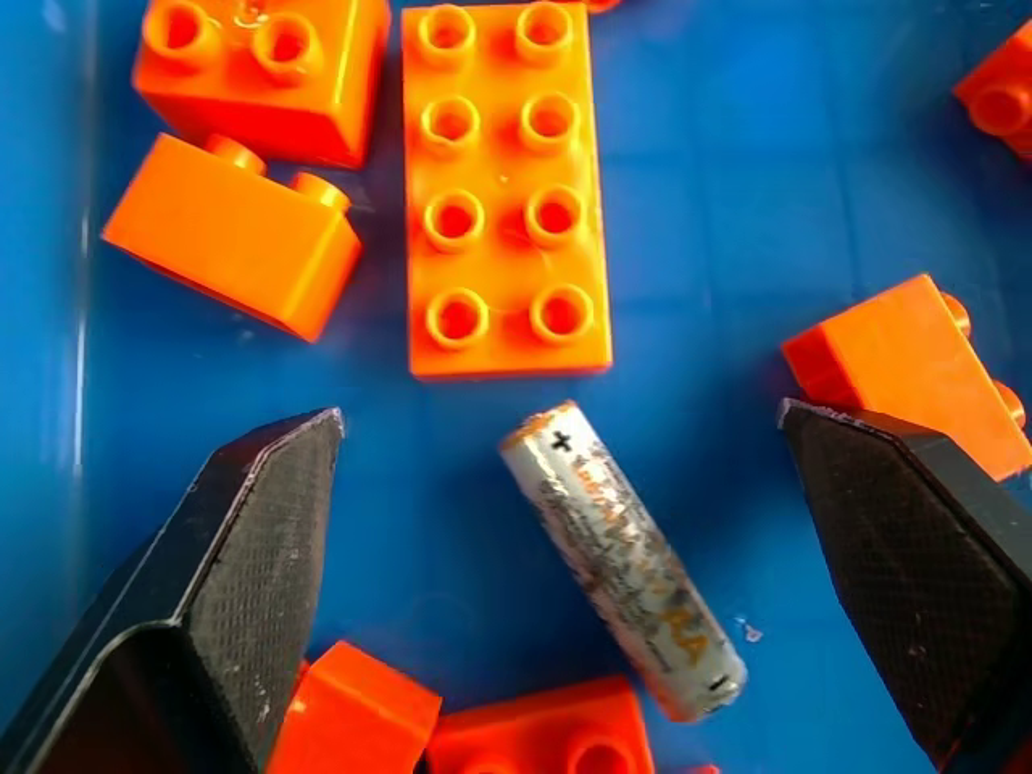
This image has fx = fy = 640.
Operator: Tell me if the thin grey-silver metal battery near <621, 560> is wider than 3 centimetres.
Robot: no
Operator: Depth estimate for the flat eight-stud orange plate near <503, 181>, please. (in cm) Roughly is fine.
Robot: Estimated at 9 centimetres.
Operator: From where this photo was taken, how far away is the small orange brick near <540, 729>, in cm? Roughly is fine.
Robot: Somewhere near 9 centimetres.
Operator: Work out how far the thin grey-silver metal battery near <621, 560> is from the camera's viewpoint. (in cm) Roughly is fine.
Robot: It's 9 centimetres away.
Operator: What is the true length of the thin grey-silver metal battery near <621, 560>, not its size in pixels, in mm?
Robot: Maybe 48 millimetres.
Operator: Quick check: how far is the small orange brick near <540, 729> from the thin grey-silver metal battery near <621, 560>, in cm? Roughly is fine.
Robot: 3 centimetres
